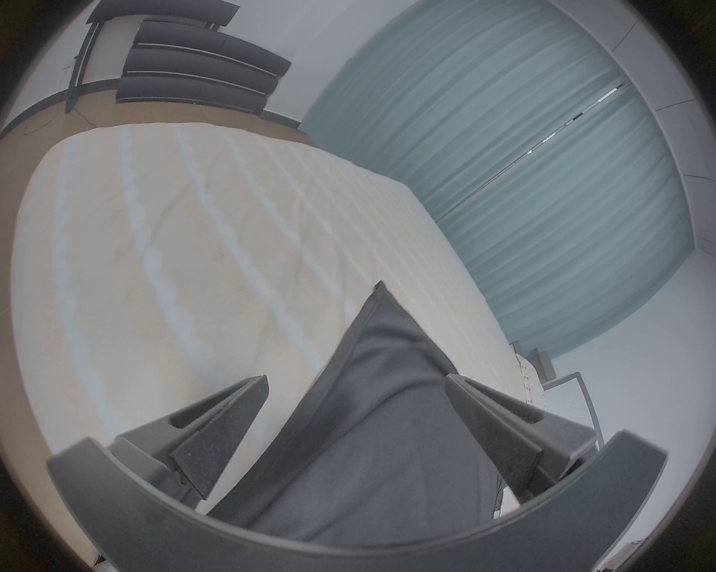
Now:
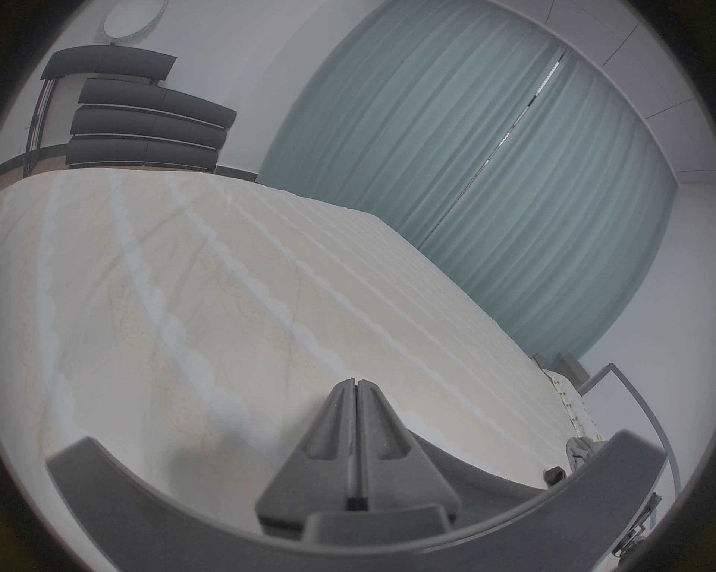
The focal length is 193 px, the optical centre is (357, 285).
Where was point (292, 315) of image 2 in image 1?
[370, 243]
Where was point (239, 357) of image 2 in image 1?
[357, 253]
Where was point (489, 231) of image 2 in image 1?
[503, 222]
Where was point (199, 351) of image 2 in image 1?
[345, 247]
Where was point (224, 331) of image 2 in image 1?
[351, 243]
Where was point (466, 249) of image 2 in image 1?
[479, 231]
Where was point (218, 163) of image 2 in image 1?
[266, 108]
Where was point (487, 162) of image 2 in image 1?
[518, 160]
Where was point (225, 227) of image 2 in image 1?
[334, 192]
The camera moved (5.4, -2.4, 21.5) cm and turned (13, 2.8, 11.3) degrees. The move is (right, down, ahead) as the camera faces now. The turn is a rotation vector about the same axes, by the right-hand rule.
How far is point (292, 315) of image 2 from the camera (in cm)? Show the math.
Match in image 1: (370, 243)
Lens distortion: small
With the camera's turn undone = (370, 243) rotated by (-13, -2.8, -11.3) degrees = (356, 286)
Shift in x = 356 - 292 = 64 px
Pixels from centre = 356 - 357 = -1 px
Depth = (focal length * move right - pixels from centre * move ahead) / shift = (193 * 5.4 - (-1) * 21.5) / 64 = (1042.2 - (-21.5)) / 64 = 1063.7 / 64 = 16.6 cm
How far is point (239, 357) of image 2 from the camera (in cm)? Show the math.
Match in image 1: (357, 253)
Lens distortion: too large to triangulate
Depth by eye: about 10.4 cm
